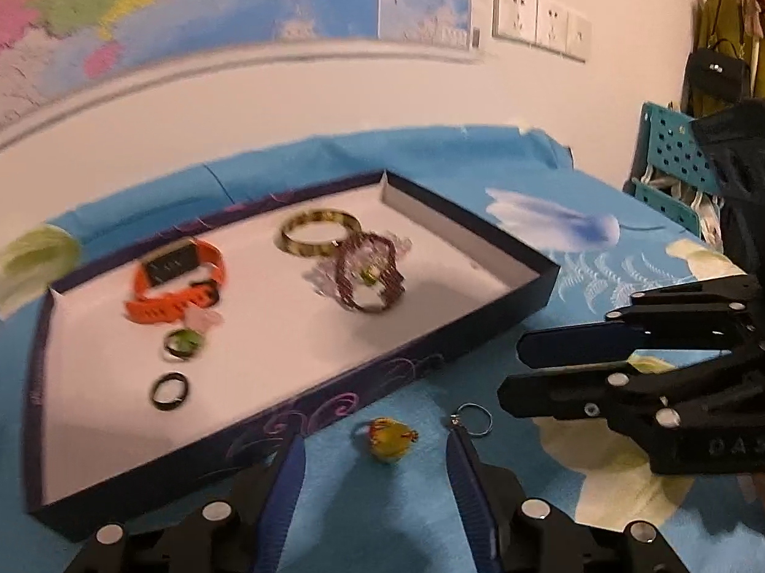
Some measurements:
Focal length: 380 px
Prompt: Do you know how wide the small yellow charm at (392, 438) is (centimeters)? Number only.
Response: 1.9

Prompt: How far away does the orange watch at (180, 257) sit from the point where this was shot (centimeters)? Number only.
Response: 23.4

